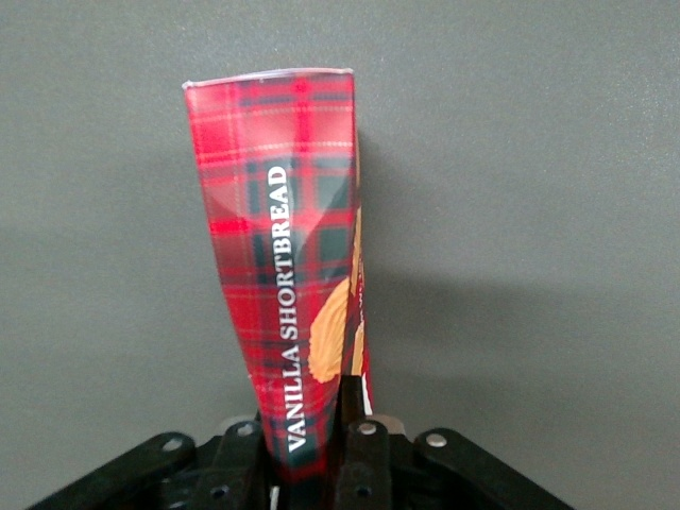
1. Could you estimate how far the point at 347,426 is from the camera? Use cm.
About 11.6 centimeters
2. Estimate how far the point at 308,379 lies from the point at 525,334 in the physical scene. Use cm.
About 14.7 centimeters
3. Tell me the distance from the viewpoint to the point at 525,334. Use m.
About 0.207 meters
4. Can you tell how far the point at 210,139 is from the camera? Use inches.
About 3.6 inches
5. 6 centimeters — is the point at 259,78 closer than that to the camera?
Nope
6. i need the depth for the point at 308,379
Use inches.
About 3.9 inches
